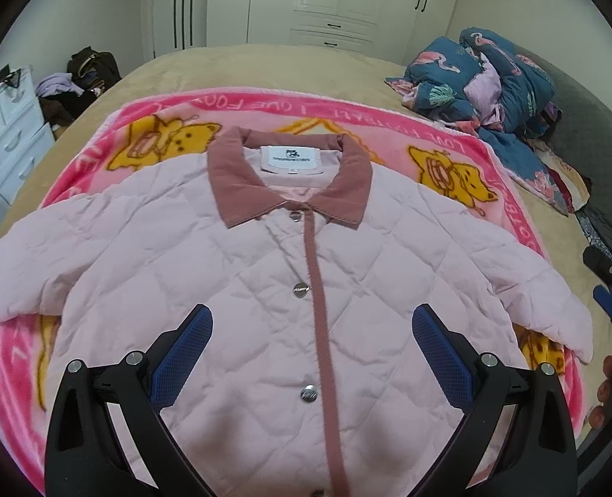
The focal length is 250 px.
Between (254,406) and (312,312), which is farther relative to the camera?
(312,312)

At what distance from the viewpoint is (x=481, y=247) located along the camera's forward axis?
10.92 inches

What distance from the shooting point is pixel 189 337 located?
0.286 feet

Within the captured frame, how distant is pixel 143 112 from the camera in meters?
0.414

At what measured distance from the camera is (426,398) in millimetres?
179

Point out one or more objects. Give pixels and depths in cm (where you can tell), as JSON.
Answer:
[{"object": "pale pink quilted jacket", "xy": [247, 289], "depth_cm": 22.9}, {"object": "pink cartoon blanket", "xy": [124, 119], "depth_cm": 39.8}, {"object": "tan bed", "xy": [351, 67], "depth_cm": 89.6}, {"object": "dusty-rose collar", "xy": [346, 178], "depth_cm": 31.9}, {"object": "white dresser", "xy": [12, 126]}]

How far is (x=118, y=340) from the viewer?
168mm

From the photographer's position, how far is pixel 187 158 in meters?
0.306

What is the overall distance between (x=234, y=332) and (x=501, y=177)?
28.23 inches

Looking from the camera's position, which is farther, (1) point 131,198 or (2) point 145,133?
(2) point 145,133

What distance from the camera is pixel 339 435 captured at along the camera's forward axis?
15.9 centimetres

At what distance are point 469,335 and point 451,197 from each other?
0.281 metres

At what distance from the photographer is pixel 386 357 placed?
204 millimetres

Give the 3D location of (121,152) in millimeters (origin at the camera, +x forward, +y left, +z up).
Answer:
(343, 356, 179)

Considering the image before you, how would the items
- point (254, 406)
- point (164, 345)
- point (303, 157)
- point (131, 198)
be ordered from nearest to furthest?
point (164, 345) < point (254, 406) < point (131, 198) < point (303, 157)

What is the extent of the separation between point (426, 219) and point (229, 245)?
256 millimetres

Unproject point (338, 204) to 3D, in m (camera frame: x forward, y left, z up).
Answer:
(0.298, -0.041, 0.055)

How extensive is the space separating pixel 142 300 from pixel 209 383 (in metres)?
0.103
